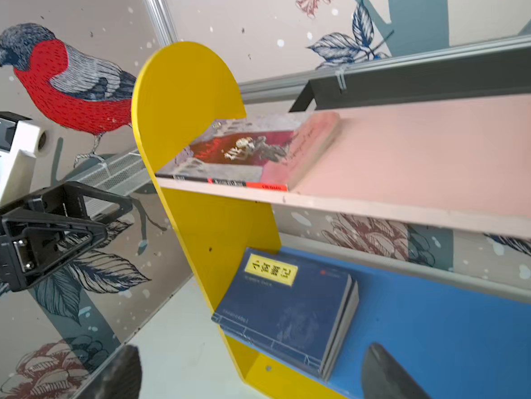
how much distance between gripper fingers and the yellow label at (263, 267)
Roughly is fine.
415 mm, roughly.
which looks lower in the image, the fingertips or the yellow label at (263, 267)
The fingertips are lower in the image.
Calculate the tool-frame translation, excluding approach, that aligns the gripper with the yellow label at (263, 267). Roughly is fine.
It's 24 mm right and 252 mm down.
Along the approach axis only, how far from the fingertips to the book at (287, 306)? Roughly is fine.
Looks like 255 mm.
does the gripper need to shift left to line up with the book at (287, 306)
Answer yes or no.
no
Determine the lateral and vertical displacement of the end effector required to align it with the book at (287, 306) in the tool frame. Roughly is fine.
It's 55 mm right and 256 mm down.
